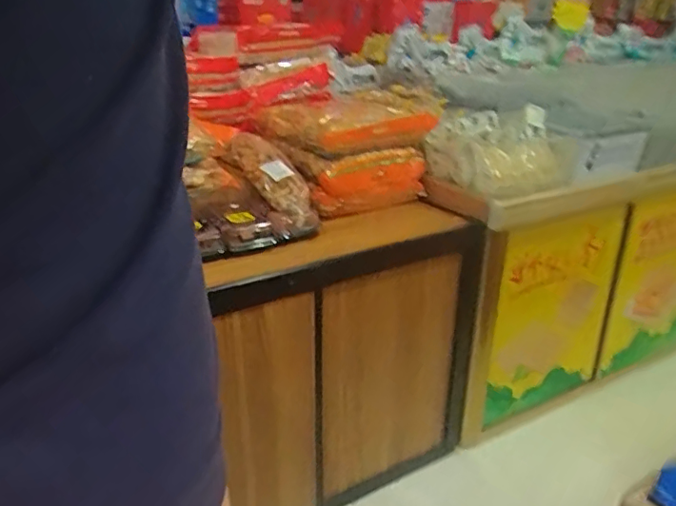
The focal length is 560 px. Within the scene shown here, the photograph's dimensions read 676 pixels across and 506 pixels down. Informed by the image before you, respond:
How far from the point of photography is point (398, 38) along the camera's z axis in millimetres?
1960

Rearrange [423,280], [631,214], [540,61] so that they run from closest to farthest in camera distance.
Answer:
[423,280]
[631,214]
[540,61]

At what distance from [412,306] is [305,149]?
17.19 inches

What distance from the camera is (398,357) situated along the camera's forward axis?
1362 mm

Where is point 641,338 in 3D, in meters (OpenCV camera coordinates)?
(0.909, 0.255, 1.672)

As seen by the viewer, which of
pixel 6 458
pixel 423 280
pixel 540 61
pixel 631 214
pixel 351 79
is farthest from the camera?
pixel 540 61

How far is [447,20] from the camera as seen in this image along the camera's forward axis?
2.677 m

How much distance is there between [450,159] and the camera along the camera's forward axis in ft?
4.351

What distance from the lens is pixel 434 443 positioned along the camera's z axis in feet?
4.818

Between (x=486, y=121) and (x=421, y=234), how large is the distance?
442mm

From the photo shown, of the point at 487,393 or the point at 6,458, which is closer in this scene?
the point at 6,458

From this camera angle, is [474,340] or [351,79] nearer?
[474,340]

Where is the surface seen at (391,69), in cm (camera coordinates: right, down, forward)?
(18.3, -62.3, 189.7)

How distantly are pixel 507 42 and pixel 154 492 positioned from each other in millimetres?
2344

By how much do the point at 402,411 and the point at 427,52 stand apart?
1186 millimetres

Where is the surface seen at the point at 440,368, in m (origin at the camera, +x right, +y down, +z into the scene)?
(0.262, 0.296, 1.426)

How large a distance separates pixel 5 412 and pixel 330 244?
1176 mm

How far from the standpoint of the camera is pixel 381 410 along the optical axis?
135.0 centimetres

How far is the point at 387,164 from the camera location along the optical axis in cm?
129.1

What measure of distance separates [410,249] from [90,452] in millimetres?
1232

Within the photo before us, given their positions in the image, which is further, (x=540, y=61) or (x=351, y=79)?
(x=540, y=61)

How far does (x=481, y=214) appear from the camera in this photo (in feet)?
4.164

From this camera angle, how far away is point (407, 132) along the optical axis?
1.295 metres
